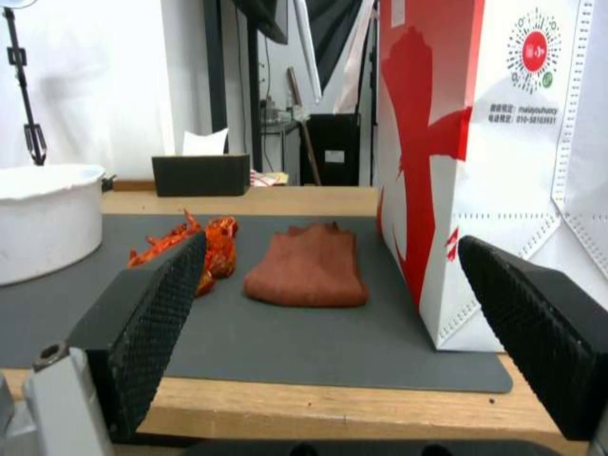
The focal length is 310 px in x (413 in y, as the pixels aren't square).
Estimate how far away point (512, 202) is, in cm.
25.3
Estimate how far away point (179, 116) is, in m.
0.910
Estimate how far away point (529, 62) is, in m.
0.229
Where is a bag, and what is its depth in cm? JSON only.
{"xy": [500, 158], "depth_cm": 24.7}
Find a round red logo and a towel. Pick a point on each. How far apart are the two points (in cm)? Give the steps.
Round red logo: pixel (534, 44), depth: about 22.6 cm
Towel: pixel (306, 267), depth: about 38.7 cm
Gap across the image: about 21.7 cm
Depth gap = 38.7 - 22.6 = 16.1 cm
Straight-line distance = sqrt(gap across the image^2 + depth gap^2) = sqrt(21.7^2 + 16.1^2) = 27.0 cm
